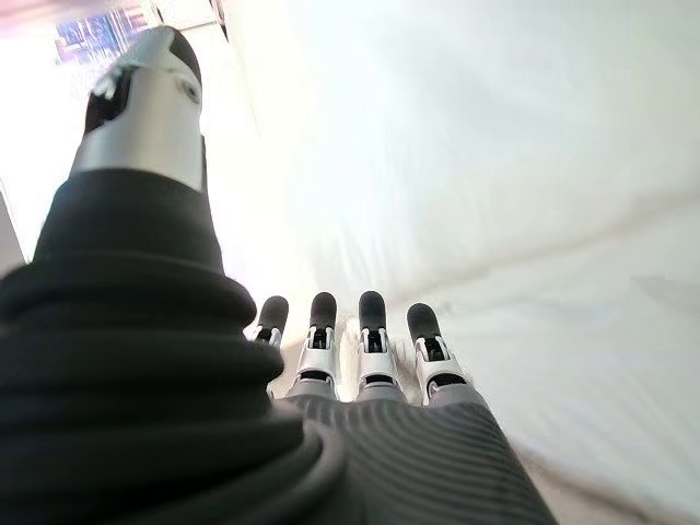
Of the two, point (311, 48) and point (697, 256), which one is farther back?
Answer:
point (311, 48)
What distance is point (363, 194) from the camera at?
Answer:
62.0 centimetres
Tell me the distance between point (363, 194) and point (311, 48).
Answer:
24.4 centimetres
